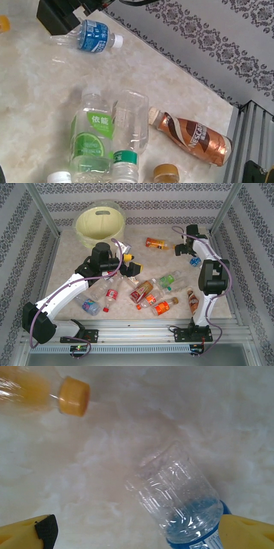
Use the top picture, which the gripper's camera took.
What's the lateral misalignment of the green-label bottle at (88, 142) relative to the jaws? left: 0.063 metres
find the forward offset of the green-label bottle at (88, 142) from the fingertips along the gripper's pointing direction about 0.221 metres
